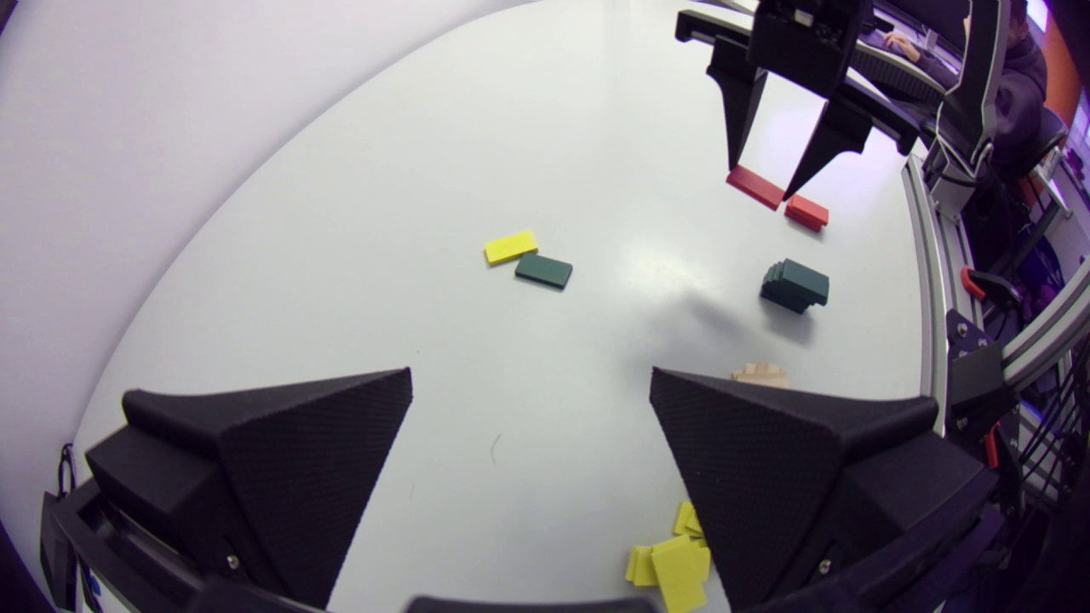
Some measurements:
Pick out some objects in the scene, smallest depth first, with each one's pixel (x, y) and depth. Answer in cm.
yellow block: [674, 561], 15.2 cm
yellow block: [702, 555], 15.5 cm
yellow block: [644, 575], 15.8 cm
light wooden block: [764, 373], 22.4 cm
red block: [752, 184], 22.8 cm
dark green block: [817, 283], 23.3 cm
red block: [800, 209], 29.7 cm
dark green block: [555, 273], 30.3 cm
yellow block: [507, 249], 32.3 cm

